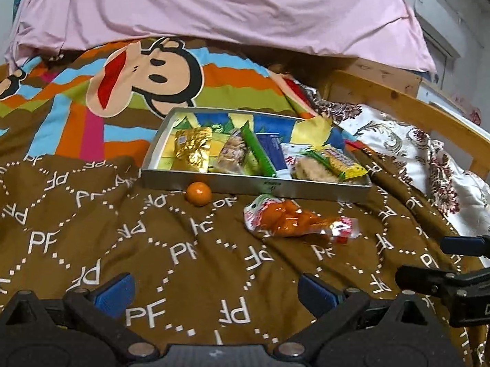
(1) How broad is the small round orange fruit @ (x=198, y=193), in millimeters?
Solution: 35 mm.
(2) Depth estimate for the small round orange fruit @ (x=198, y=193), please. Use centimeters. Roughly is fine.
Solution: 33 cm.
